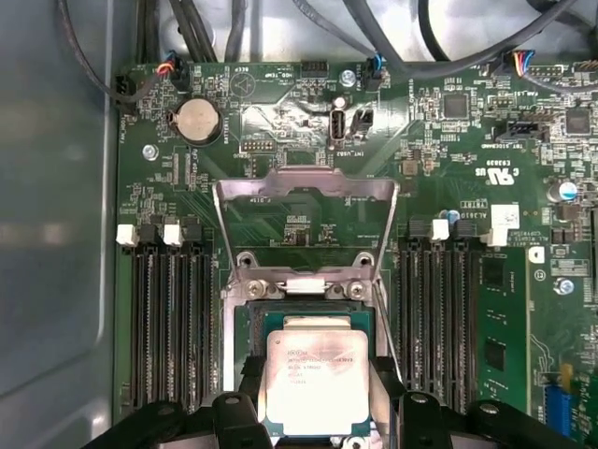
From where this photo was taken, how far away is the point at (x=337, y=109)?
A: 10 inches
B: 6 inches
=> B
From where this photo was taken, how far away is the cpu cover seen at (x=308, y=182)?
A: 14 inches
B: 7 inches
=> B
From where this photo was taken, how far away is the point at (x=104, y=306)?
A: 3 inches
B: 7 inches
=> B
